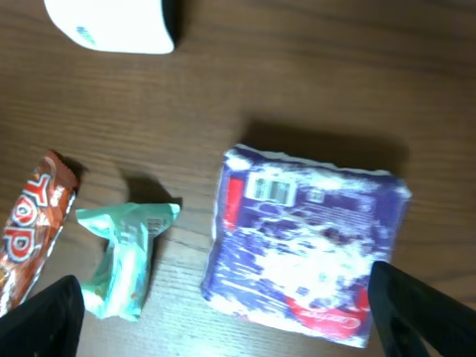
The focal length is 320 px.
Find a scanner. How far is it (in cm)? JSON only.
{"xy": [109, 24], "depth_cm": 22.4}
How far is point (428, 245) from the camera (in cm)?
26.8
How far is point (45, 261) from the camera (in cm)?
31.9
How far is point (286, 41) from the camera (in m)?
0.266
